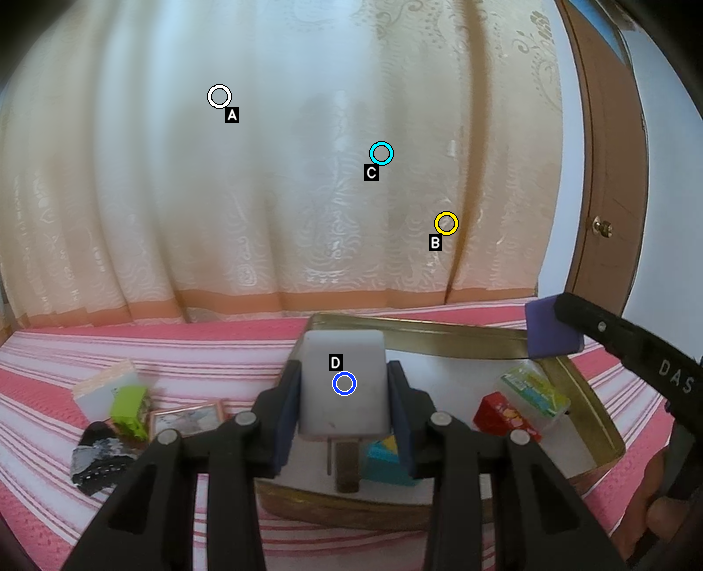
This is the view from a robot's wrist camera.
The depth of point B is 0.365 metres.
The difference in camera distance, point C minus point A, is 0.078 metres.
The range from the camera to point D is 0.106 metres.
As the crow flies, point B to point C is 0.143 metres.
